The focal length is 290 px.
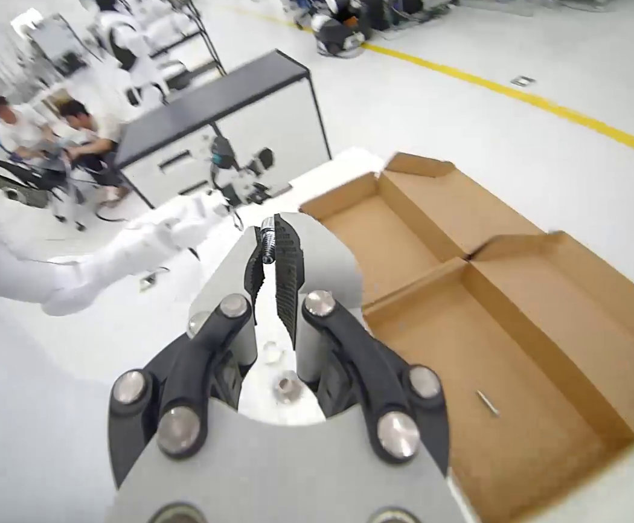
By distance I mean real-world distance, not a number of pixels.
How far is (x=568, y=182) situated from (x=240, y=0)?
16.951 feet

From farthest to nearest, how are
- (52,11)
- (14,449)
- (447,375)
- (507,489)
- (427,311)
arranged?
(52,11), (427,311), (447,375), (507,489), (14,449)

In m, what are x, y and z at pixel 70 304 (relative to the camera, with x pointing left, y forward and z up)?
(0.502, 0.546, -0.091)

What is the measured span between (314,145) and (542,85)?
197.2 cm

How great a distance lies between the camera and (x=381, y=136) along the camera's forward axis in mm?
2121

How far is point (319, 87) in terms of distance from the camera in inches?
111.04

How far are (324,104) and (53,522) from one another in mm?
2959

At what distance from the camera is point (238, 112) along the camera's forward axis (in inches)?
34.44

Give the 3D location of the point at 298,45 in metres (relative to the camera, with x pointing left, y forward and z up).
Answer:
(0.260, 3.589, 2.902)

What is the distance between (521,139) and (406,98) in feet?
3.206

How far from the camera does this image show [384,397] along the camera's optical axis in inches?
2.66

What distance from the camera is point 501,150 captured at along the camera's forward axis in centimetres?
173.2

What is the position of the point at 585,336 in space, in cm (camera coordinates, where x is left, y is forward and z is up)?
(-41.0, 45.5, -11.6)

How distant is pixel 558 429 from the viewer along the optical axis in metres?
0.419

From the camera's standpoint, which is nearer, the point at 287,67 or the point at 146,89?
the point at 287,67

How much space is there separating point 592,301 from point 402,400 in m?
0.669

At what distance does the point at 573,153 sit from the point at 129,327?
2.737 meters

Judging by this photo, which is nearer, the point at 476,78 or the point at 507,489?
the point at 507,489

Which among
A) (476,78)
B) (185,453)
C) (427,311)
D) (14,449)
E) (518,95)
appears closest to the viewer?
(185,453)

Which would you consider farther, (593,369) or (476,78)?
(476,78)

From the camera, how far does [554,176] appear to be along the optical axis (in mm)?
1530

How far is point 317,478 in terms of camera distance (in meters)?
0.055

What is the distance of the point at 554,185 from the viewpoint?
1.501 meters
